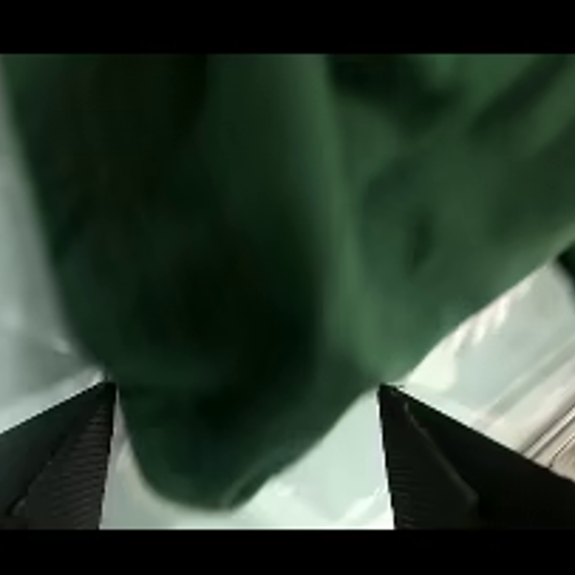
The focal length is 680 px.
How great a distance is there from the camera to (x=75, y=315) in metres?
0.160

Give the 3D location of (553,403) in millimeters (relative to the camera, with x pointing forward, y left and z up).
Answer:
(443, -170, -75)

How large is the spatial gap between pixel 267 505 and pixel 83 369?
11.1cm

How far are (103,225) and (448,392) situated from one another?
219 mm

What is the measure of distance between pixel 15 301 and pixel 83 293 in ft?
0.054

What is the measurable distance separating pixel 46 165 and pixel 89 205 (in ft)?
0.046

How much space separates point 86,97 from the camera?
143 mm

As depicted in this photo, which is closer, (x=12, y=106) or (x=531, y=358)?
(x=12, y=106)

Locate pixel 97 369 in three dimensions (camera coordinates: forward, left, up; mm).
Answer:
(171, 48, -21)

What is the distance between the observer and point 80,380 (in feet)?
0.551

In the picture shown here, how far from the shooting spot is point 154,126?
155mm

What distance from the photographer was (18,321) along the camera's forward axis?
5.92 inches

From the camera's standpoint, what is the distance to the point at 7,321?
5.85 inches

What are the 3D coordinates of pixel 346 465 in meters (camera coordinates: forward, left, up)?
(0.282, -0.025, -0.074)

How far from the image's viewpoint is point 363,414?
274 millimetres

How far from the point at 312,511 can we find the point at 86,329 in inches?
6.02

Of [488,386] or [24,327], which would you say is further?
[488,386]

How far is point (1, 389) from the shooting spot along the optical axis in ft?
0.503

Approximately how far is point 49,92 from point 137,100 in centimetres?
2.0

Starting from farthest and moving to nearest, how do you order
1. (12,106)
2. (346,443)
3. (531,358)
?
1. (531,358)
2. (346,443)
3. (12,106)

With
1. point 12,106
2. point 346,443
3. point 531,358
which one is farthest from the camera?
point 531,358

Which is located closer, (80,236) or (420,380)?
(80,236)

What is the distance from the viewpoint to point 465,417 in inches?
13.92
